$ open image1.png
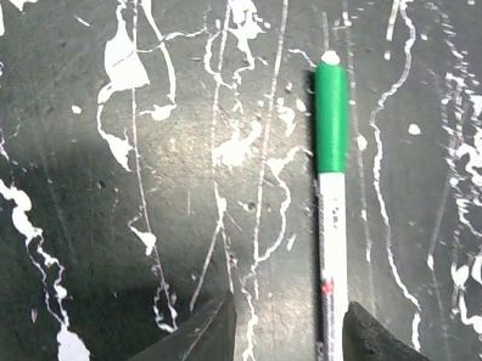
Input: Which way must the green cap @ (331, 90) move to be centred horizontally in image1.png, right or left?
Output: left
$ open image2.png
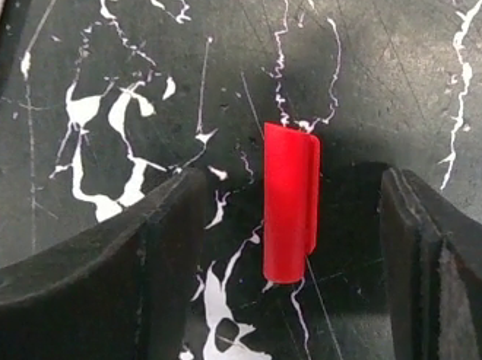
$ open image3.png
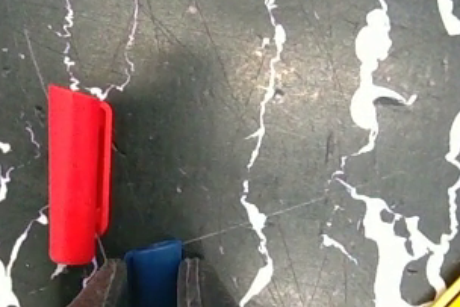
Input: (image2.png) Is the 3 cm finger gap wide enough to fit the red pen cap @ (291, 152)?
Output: yes
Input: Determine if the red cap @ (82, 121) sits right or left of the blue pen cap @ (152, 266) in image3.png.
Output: left
